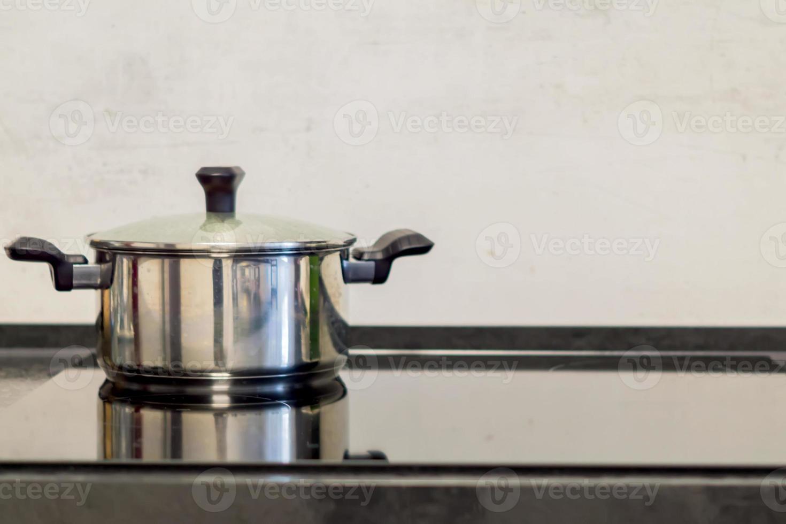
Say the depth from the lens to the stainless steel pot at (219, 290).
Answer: The camera is 90.1 centimeters from the stainless steel pot at (219, 290).
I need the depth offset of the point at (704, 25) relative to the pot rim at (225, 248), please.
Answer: By about 24.5 centimeters.
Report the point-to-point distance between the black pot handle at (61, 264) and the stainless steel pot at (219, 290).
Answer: Close to 13.9 centimeters.
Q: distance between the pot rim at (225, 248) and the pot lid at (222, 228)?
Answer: Straight line: 2.9 centimeters.
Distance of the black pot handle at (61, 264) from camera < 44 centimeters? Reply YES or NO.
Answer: NO.
